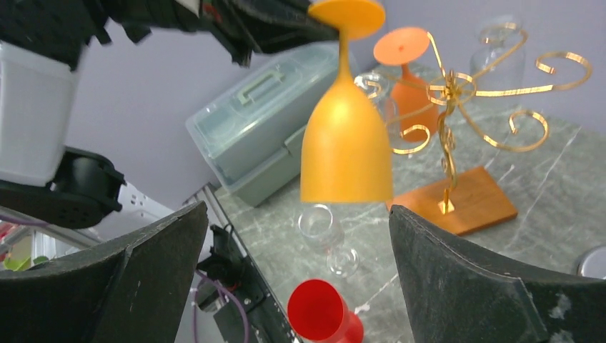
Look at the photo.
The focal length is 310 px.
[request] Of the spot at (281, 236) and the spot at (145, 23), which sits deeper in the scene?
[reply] spot at (281, 236)
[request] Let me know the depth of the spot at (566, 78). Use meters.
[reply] 0.606
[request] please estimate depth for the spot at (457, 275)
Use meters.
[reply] 0.079
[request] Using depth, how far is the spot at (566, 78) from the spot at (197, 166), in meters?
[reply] 0.871
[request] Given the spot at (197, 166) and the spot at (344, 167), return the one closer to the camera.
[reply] spot at (344, 167)
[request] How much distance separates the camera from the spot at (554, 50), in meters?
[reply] 0.593
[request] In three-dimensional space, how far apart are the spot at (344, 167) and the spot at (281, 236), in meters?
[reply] 0.524
